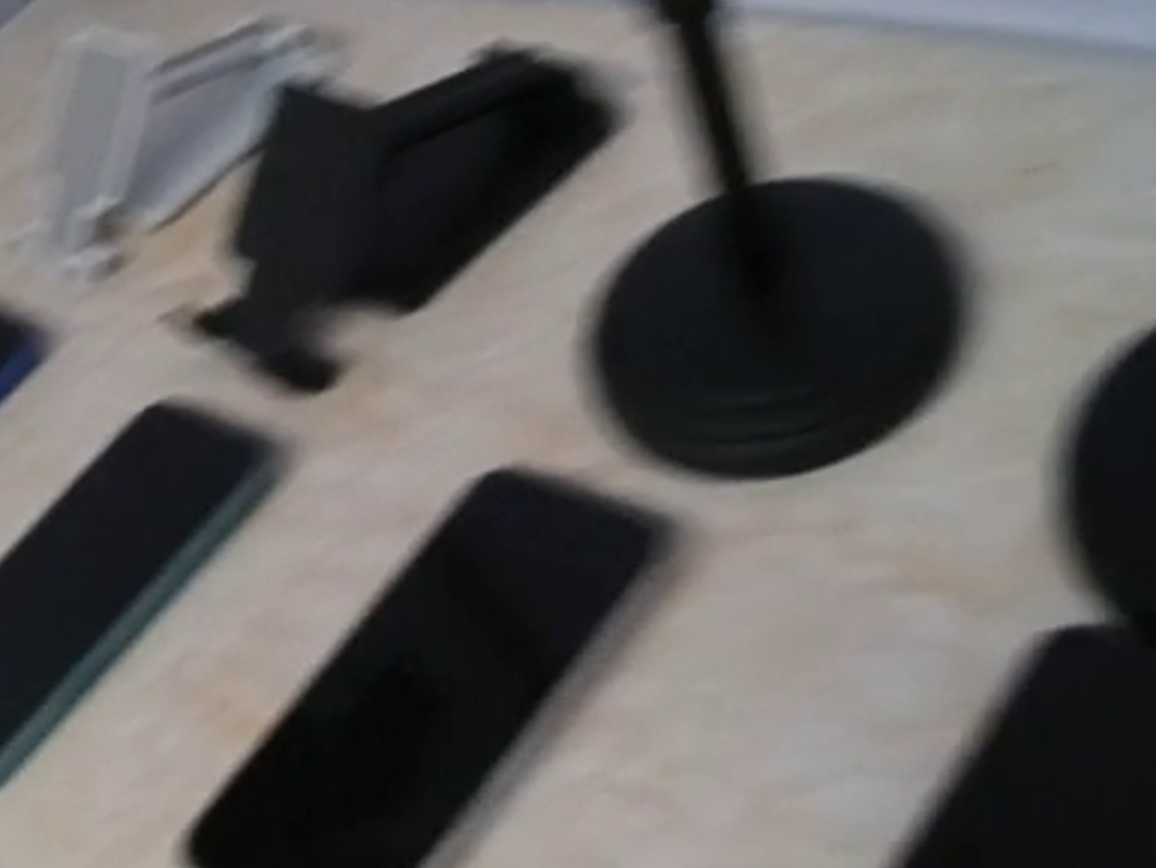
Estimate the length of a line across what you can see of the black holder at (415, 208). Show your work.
Real size ≈ 15.1 cm
Edge pixels: (204, 333), (517, 52)
Size in pixels = √((517 - 204)² + (333 - 52)²) = 421 px
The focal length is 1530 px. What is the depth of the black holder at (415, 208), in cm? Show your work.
Distance = focal length × real size / size in pixels = 1530 × 15.1 / 421 = 54.9 cm
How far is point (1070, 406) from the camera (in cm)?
38.2
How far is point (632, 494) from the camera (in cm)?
42.6
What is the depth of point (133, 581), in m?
0.47
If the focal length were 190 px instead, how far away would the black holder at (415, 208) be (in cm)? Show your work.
Distance = focal length × real size / size in pixels = 190 × 15.1 / 421 = 6.8 cm
